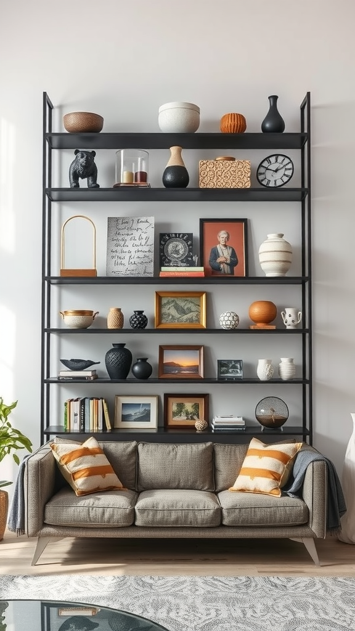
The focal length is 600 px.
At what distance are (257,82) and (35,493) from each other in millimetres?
3026

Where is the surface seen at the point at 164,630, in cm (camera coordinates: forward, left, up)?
(194, 4, -102)

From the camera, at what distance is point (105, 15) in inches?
162

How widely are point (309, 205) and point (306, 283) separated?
524 mm

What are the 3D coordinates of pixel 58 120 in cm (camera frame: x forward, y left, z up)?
(414, 83, 136)

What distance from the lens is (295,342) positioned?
4098mm

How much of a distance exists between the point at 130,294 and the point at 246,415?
115cm

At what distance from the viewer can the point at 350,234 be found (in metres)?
4.09

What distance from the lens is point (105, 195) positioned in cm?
395

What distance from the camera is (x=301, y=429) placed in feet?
12.8

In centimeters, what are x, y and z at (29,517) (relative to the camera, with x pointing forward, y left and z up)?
(322, 80, -110)

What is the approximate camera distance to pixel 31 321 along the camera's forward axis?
411 cm

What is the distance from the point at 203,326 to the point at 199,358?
23 cm

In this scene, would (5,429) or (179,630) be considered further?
(5,429)

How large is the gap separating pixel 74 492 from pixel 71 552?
1.22ft

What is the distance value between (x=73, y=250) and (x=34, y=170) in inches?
24.4

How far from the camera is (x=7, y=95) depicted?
413cm

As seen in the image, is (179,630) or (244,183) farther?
(244,183)

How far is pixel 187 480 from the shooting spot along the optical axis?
3609 mm

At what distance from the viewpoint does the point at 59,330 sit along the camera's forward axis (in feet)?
12.7
